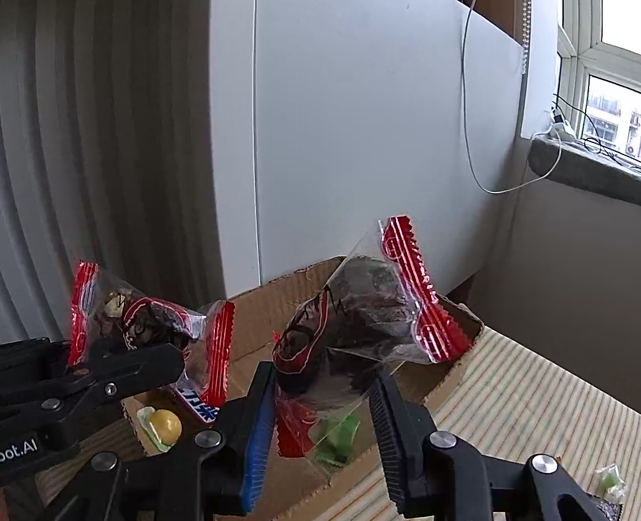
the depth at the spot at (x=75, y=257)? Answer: Roughly 29.6 centimeters
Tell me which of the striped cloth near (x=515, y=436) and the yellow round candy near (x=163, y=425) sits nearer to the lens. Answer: The yellow round candy
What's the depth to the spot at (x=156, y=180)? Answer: Roughly 32.7 centimeters
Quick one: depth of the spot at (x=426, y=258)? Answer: Roughly 52.9 centimeters
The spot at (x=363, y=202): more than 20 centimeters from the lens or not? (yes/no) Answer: Yes
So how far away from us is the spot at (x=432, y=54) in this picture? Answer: Roughly 35.1 centimeters
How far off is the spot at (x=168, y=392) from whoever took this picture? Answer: Roughly 24.3 centimeters
